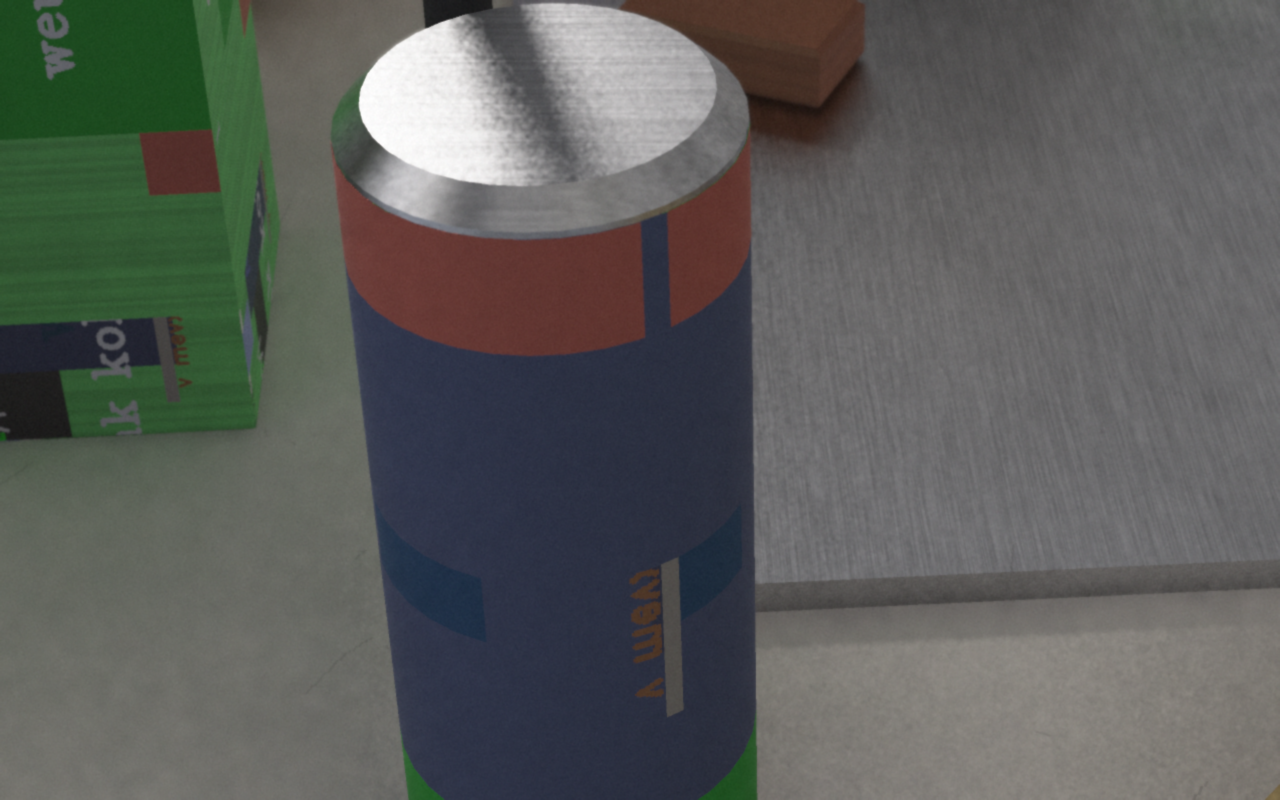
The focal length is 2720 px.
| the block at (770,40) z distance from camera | 22.8 in |
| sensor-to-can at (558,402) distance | 13.3 in |
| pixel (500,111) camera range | 13.3 in |
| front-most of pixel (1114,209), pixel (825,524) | pixel (825,524) |
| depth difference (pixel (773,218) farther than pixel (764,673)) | 3.9 in |
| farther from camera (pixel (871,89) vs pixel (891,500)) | pixel (871,89) |
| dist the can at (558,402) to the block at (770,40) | 10.0 in |
